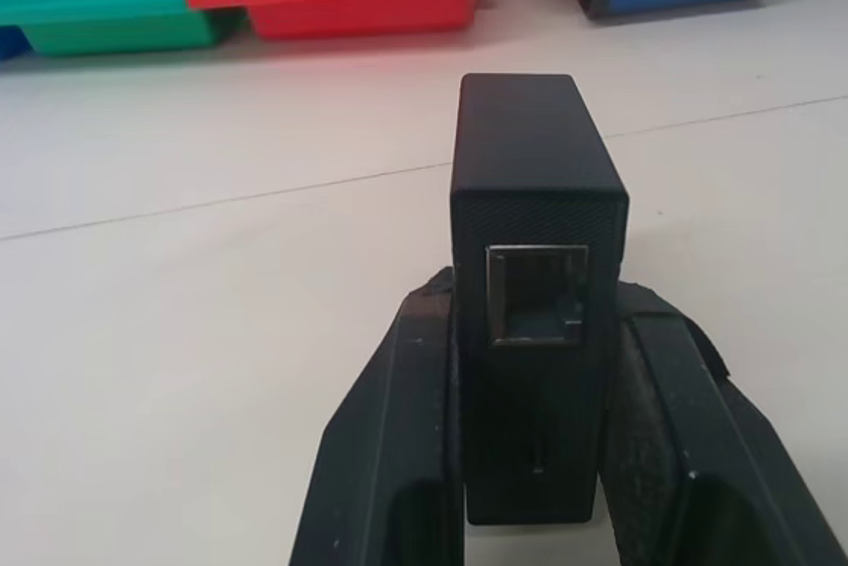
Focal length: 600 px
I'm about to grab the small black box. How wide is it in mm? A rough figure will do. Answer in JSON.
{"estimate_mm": 19}
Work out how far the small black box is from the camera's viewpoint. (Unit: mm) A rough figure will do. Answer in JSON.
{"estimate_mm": 71}
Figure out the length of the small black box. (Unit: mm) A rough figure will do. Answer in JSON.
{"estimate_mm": 72}
